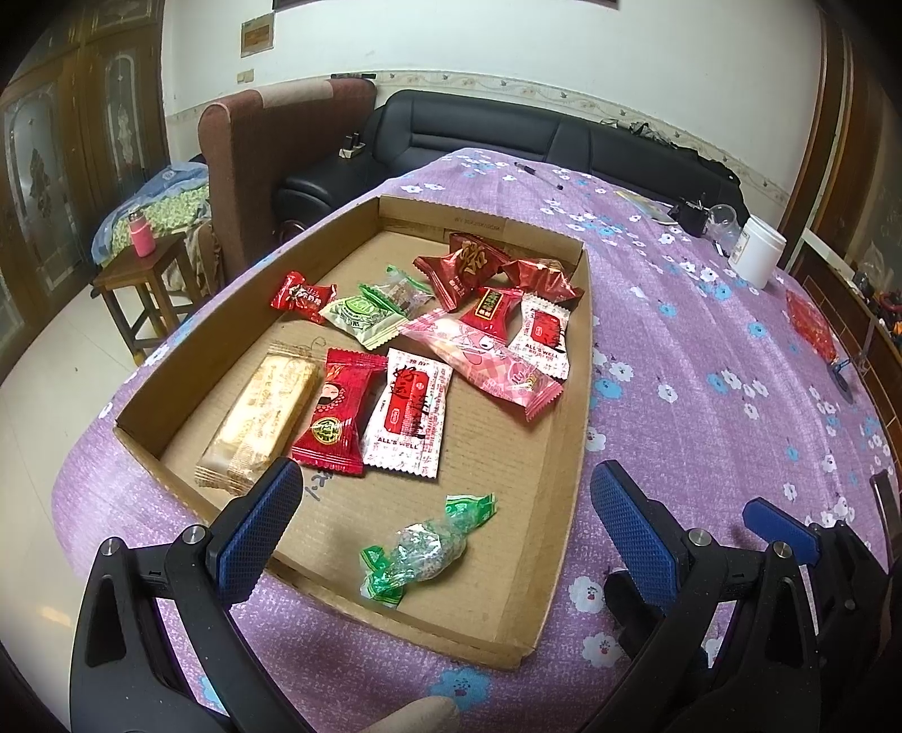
Which sits closer to the frame's right border: the pink packet seen at (480,360) or the dark red packet seen at (330,444)?
(A) the dark red packet
(B) the pink packet
Answer:
B
To drag the dark red packet seen at (330,444) away from the pink packet seen at (480,360), should I pull it leftward in the picture?
(A) no
(B) yes
Answer:
B
